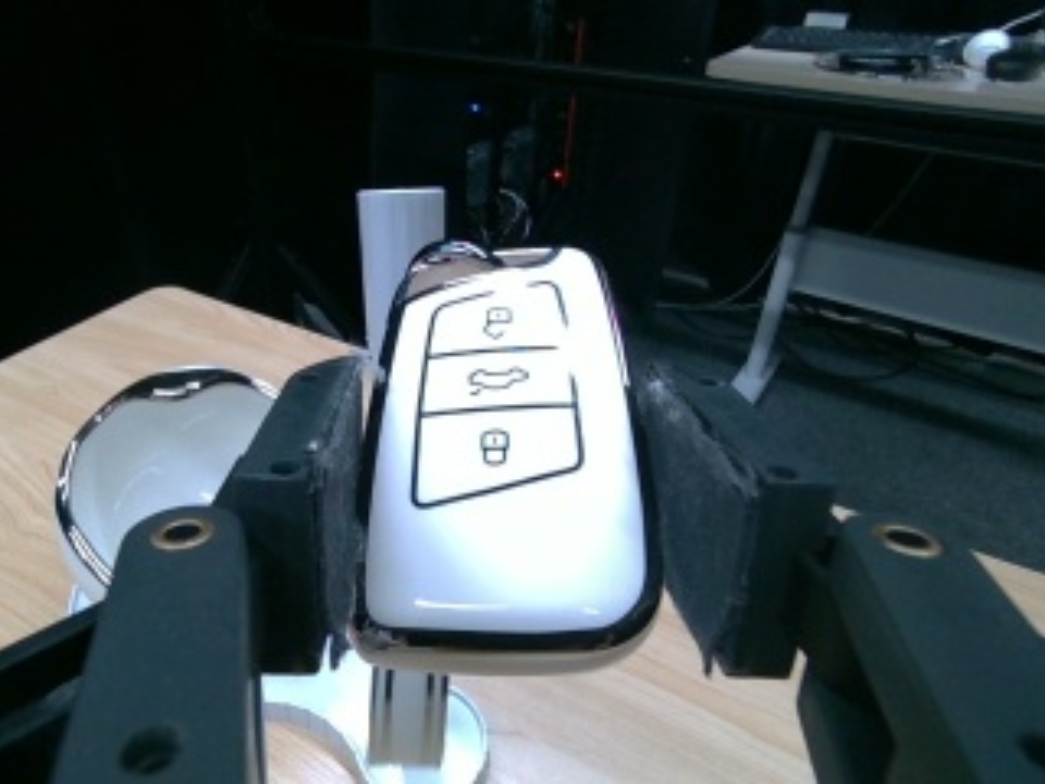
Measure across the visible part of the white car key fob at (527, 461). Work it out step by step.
Physical size ≈ 3.6 cm
Opposite edges: (367, 452), (638, 468)
Size in the image = √((638 − 367)² + (468 − 452)²) = 271 px
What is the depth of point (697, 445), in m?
0.083
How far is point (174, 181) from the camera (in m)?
1.564
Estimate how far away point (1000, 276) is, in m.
1.308
